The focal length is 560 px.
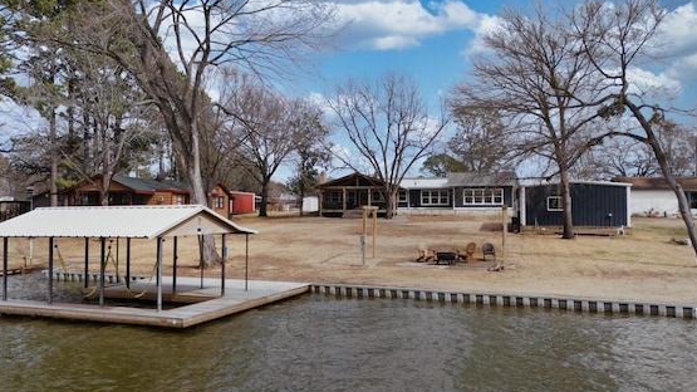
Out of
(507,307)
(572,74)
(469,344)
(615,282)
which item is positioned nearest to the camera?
(469,344)

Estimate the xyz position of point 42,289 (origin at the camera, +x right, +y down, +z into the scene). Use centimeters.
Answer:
(-918, 280, 1650)

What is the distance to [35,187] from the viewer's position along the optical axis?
173 feet

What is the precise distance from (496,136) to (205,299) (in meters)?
13.3

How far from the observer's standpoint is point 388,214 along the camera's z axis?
4161 centimetres

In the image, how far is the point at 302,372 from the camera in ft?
28.5

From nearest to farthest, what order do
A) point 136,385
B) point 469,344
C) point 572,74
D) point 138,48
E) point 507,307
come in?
point 136,385 → point 469,344 → point 507,307 → point 138,48 → point 572,74

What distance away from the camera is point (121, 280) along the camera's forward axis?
55.1 ft

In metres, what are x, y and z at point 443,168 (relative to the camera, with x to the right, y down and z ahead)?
(10.76, -3.05, 63.37)

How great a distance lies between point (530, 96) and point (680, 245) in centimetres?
899

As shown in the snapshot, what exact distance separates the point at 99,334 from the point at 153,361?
2390mm

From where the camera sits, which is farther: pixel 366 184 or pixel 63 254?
pixel 366 184

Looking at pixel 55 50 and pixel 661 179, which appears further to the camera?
pixel 661 179

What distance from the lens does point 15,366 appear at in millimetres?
8878

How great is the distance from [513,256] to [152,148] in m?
26.5

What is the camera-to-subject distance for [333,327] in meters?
11.6

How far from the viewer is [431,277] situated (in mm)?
17189

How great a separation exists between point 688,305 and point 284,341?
8847mm

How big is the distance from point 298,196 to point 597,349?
5920 centimetres

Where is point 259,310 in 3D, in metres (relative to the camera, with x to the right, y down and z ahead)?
(-2.12, 2.73, 13.23)

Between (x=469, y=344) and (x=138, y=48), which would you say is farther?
(x=138, y=48)

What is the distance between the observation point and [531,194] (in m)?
29.7

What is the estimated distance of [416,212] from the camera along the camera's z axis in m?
46.1
